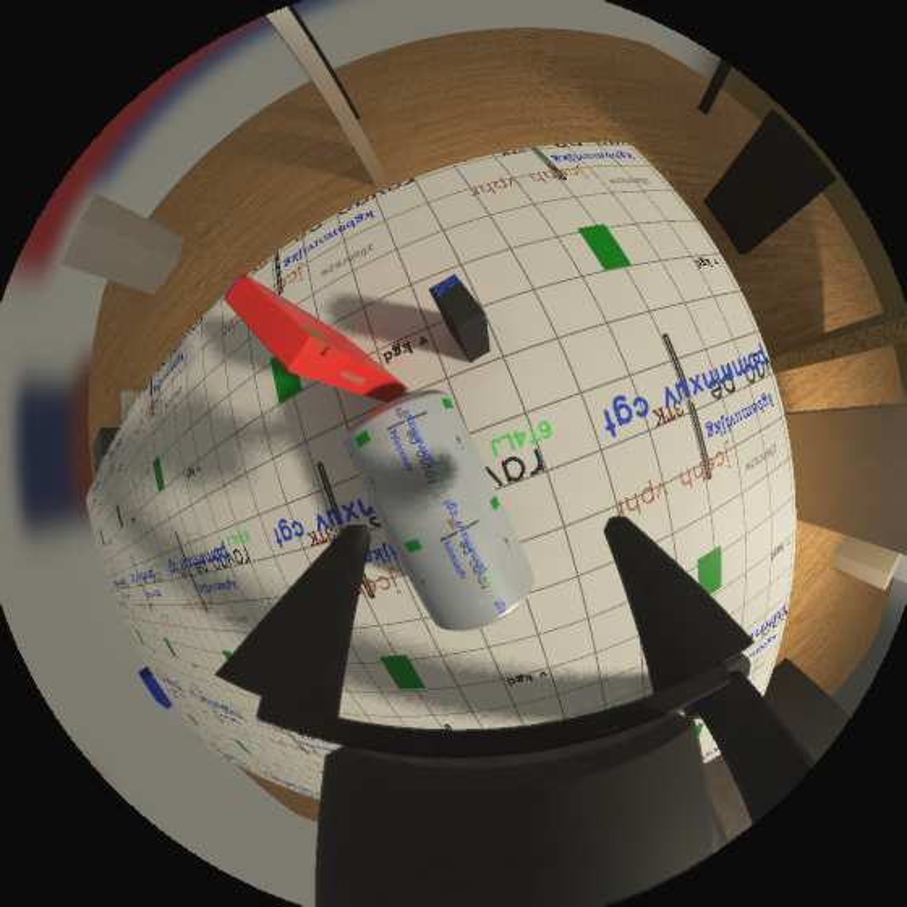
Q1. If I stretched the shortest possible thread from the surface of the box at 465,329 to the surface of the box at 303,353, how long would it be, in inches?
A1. 1.8

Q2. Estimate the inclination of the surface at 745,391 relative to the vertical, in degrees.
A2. 90

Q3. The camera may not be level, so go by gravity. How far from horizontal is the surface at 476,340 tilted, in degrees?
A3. 90

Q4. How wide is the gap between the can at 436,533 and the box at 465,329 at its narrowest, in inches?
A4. 1.1

